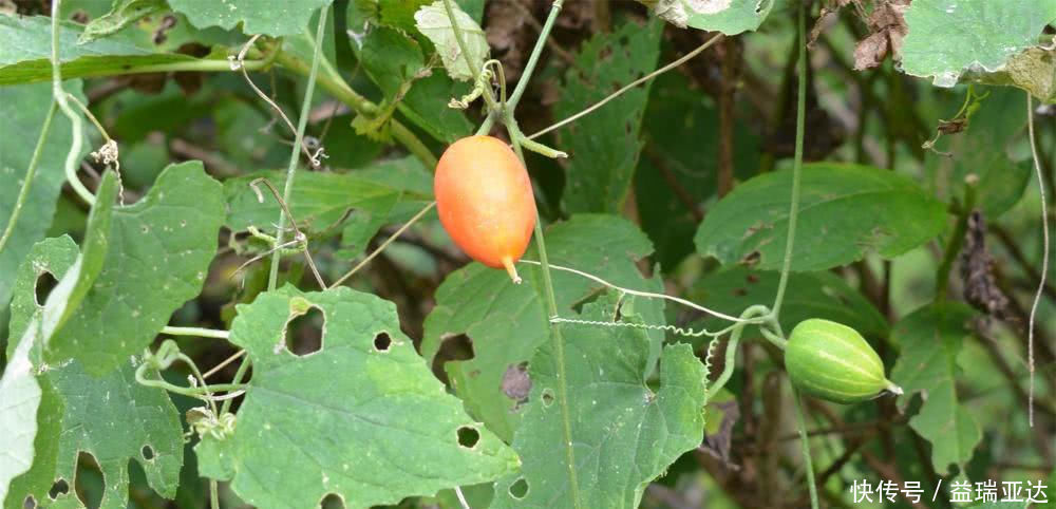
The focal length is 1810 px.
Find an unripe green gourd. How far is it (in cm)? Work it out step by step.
Location: (834, 362)
Opposite edges: (789, 340), (901, 393)
Span in the image = sqrt((901 - 789)**2 + (393 - 340)**2) = 124 px
True span ~ 4.1 cm
Distance from the camera = focal length * true span / span in the image = 1810 * 4.1 / 124 = 59.8 cm
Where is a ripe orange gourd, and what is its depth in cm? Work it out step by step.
Location: (486, 201)
Opposite edges: (465, 137), (514, 282)
Span in the image = sqrt((514 - 465)**2 + (282 - 137)**2) = 153 px
True span ~ 4.9 cm
Distance from the camera = focal length * true span / span in the image = 1810 * 4.9 / 153 = 58.0 cm
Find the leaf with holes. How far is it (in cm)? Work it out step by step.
Location: (823, 218)
Opposite edges: (698, 230), (943, 207)
Span in the image = sqrt((943 - 698)**2 + (230 - 207)**2) = 246 px
True span ~ 10.1 cm
Distance from the camera = focal length * true span / span in the image = 1810 * 10.1 / 246 = 74.3 cm
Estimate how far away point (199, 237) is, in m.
0.57
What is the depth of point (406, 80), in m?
0.70
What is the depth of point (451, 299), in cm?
73.7
